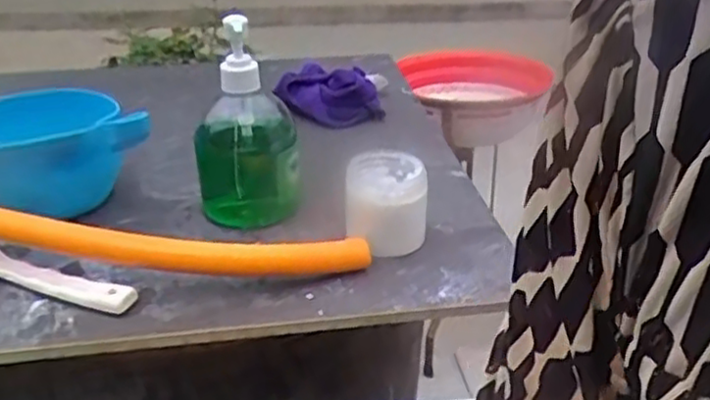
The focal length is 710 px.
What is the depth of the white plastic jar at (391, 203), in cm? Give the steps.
Edges: (386, 149), (386, 257)
Physical size ~ 8.8 cm
Size in the image = 257 - 149 = 108 px
Distance from the camera = focal length * physical size / size in the image = 710 * 8.8 / 108 = 57.9 cm
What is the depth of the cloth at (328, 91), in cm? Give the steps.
Edges: (273, 90), (380, 103)
Physical size ~ 12.9 cm
Size in the image = sqrt((380 - 273)**2 + (103 - 90)**2) = 108 px
Distance from the camera = focal length * physical size / size in the image = 710 * 12.9 / 108 = 84.8 cm
